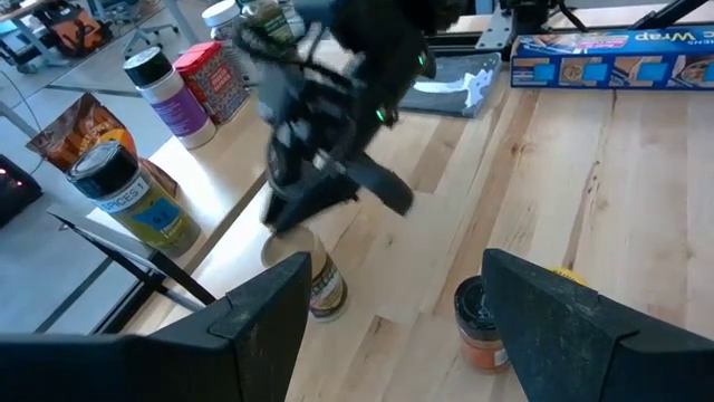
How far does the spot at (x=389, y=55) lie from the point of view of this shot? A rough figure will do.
About 0.29 m from the camera.
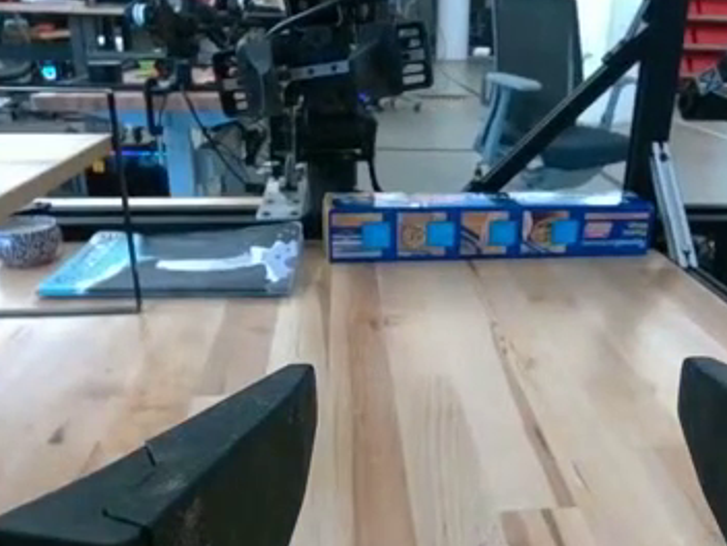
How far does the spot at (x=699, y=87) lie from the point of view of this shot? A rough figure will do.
About 0.87 m from the camera.
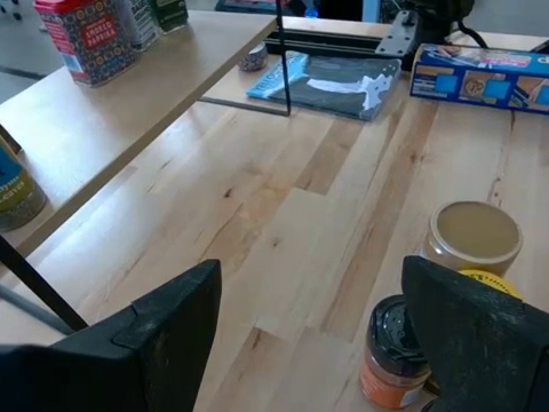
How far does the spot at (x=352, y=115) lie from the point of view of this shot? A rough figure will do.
About 0.55 m from the camera.
